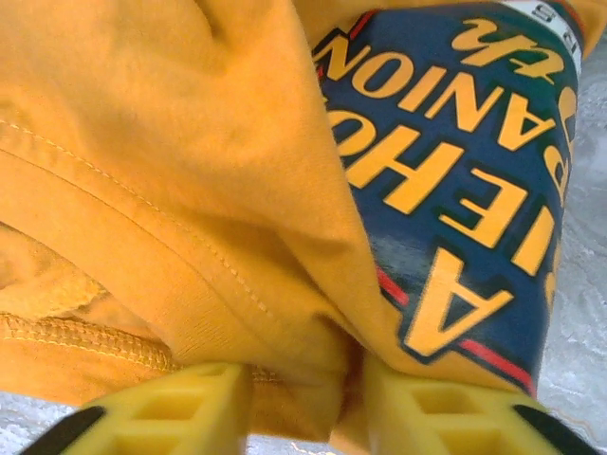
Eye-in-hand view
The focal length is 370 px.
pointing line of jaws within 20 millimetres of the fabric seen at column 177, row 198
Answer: no
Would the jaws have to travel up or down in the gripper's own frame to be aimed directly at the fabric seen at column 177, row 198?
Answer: up
